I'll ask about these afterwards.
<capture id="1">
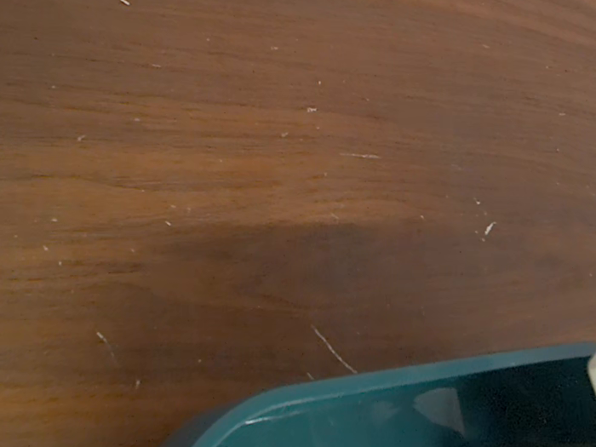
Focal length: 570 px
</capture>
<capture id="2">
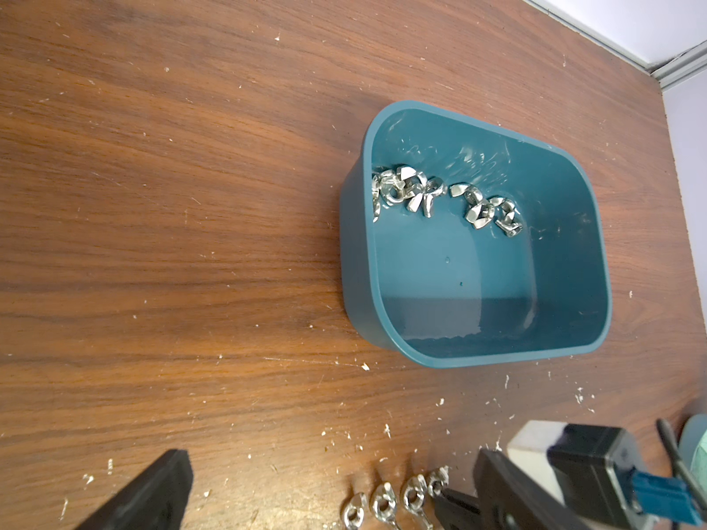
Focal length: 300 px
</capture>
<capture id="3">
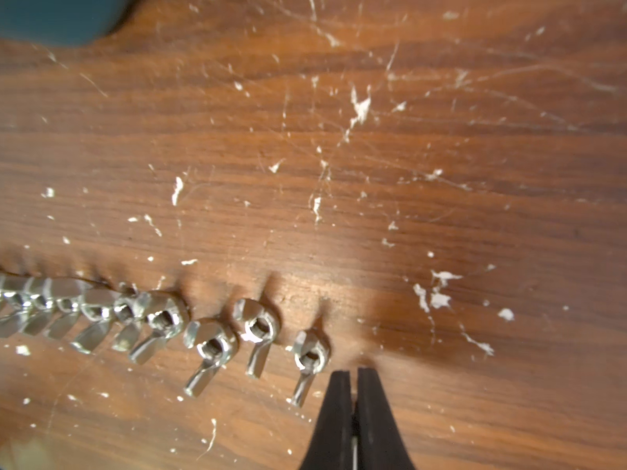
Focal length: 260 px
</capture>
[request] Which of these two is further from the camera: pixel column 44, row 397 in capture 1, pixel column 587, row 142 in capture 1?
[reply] pixel column 587, row 142 in capture 1
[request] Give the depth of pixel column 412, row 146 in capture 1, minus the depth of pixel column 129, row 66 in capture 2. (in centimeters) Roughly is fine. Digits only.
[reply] 12
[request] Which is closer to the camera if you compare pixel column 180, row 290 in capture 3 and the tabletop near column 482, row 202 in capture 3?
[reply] tabletop near column 482, row 202 in capture 3
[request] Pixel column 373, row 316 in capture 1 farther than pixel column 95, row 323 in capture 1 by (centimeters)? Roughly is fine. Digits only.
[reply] 6
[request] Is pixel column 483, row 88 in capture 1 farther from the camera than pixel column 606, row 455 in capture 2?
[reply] yes
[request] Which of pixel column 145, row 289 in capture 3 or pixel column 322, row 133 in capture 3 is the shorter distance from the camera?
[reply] pixel column 322, row 133 in capture 3
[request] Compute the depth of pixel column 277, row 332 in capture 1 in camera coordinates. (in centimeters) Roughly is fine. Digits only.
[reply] 26
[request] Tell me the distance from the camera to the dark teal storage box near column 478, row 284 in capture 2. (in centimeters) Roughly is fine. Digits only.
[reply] 30
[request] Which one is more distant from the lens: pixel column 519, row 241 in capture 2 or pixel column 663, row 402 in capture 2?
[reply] pixel column 663, row 402 in capture 2
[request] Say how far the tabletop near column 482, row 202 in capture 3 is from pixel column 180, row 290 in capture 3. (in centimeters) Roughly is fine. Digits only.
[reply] 14
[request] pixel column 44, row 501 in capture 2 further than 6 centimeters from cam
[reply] yes
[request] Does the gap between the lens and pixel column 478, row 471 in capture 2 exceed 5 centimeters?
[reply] yes
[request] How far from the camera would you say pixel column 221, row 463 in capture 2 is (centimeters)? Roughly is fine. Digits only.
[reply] 17
